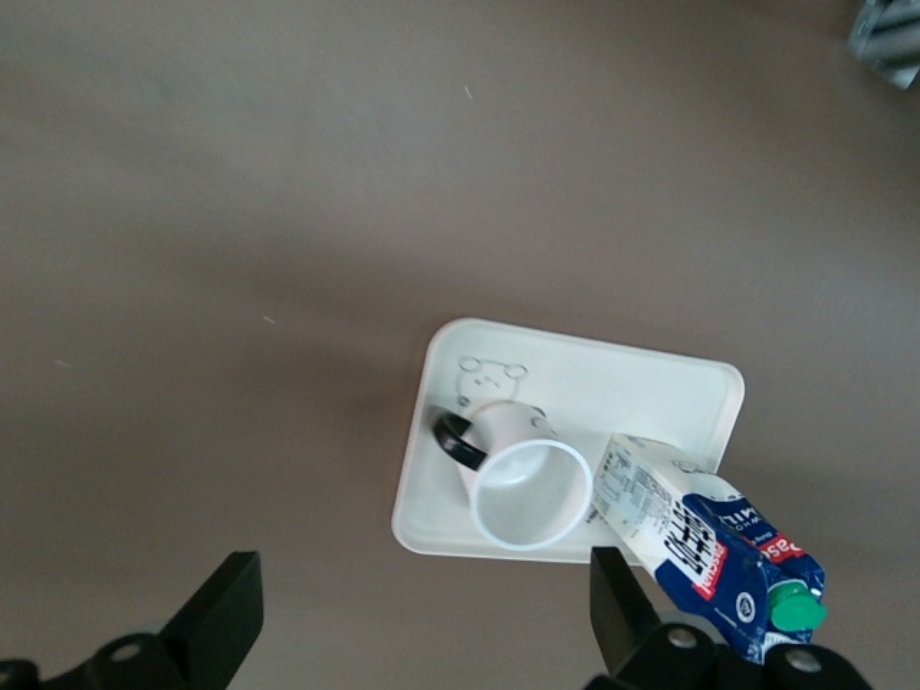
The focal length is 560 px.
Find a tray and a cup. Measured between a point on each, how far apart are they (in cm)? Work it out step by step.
Tray: pixel (595, 388), depth ≈ 49.8 cm
Cup: pixel (525, 477), depth ≈ 50.9 cm
Gap in the image plane ≈ 10.3 cm
Depth gap = 50.9 - 49.8 = 1.1 cm
Total distance = √(gap in the image plane² + depth gap²) = √(10.3² + 1.1²) = 10.4 cm
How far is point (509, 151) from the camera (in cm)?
42.4
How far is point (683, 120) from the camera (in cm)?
44.6
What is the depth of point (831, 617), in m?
0.660
